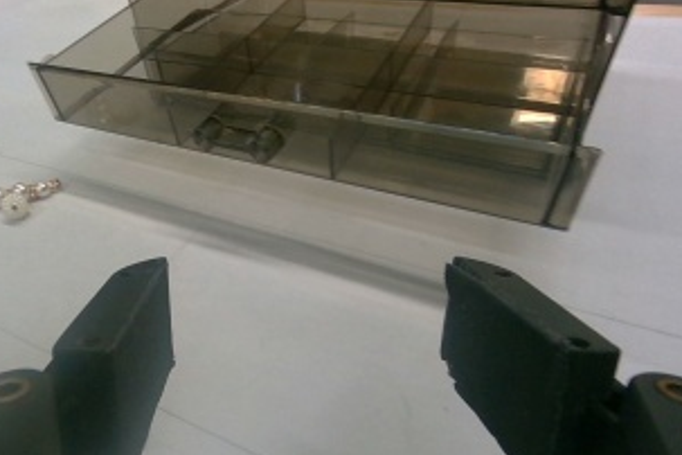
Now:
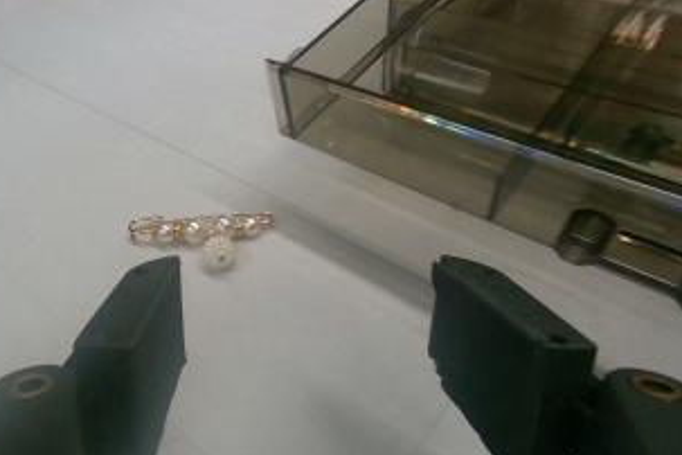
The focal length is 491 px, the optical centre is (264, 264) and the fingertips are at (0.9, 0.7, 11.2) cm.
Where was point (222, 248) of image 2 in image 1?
[15, 200]
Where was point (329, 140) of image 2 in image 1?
[102, 118]
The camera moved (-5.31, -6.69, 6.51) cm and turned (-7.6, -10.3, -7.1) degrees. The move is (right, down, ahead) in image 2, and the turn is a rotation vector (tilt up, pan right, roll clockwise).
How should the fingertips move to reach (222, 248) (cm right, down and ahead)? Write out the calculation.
Same point in image 1: (15, 200)
Lens distortion: small
With the camera's turn undone = (15, 200) rotated by (7.6, 10.3, 7.1) degrees = (125, 115)
Disparity in y = 115 − 248 = -133 px
Pixels from centre = 115 − 264 = -149 px
Depth = (focal length × move down − pixels from centre × move ahead) ÷ disparity = (491 × (-6.69) − (-149) × 6.51) ÷ (-133) = (-3284.79 − (-969.99)) ÷ (-133) = -2314.8 ÷ (-133) = 17.4 cm
Right of the camera = (x − centre x) × depth ÷ focal length = (222 − 264) × 17.4 ÷ 491 = -1.5 cm
Down from the camera = (y − centre y) × depth ÷ focal length = (248 − 264) × 17.4 ÷ 491 = -0.6 cm
From the fingertips = (right, down, depth) − fingertips = (-1.5, -0.6, 17.4) − (0.9, 0.7, 11.2) = (-2.4, -1.3, 6.2) cm
Would closing now pinch that exact spot? no
